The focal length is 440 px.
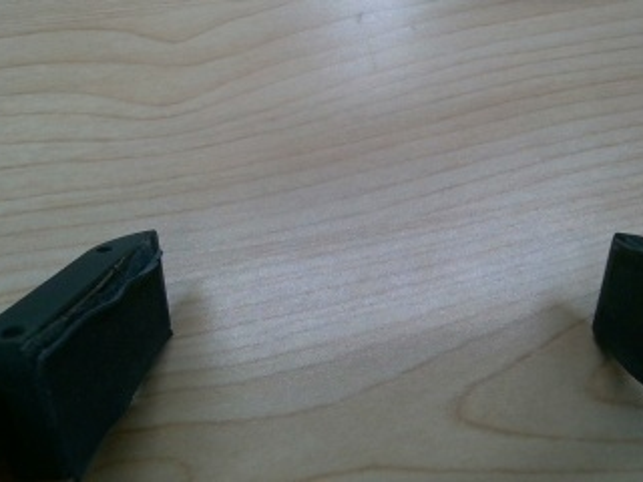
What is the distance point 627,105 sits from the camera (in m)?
0.119

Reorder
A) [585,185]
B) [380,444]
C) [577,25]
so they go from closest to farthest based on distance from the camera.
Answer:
[380,444] < [585,185] < [577,25]

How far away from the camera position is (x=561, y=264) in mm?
101

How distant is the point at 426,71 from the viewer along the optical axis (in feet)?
0.416

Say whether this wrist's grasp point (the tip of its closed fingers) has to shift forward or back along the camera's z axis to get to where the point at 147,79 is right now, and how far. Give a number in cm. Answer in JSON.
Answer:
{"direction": "forward", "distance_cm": 1.8}

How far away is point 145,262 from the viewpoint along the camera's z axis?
78 millimetres

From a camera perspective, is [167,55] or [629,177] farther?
[167,55]

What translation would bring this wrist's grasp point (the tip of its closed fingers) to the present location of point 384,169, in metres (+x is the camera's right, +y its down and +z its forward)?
(0.003, -0.021, 0.002)

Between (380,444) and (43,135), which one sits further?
(43,135)

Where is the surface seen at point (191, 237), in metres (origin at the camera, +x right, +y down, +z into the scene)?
(-0.032, -0.001, 0.108)

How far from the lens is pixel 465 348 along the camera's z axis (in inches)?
3.71

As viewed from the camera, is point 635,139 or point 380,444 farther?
point 635,139

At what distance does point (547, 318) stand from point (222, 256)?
77mm

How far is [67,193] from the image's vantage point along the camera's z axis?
0.376 feet

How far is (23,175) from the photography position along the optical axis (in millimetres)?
117

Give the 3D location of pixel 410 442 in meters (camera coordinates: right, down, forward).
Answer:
(0.018, 0.041, 0.087)

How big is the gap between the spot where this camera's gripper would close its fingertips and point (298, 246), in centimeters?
2.0

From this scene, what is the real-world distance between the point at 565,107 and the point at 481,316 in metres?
0.068

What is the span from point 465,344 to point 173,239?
0.238ft

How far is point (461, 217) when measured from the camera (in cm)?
10.7

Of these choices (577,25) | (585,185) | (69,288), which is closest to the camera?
(69,288)

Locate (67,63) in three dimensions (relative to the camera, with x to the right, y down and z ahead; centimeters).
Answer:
(-7.6, -5.4, 13.3)

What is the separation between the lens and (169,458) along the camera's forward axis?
8.8cm

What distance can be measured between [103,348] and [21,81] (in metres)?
0.105

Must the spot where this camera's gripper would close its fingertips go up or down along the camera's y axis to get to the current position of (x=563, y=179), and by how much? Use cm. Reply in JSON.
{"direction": "up", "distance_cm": 1.8}

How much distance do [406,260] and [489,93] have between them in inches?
2.27

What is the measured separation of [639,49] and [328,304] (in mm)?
123
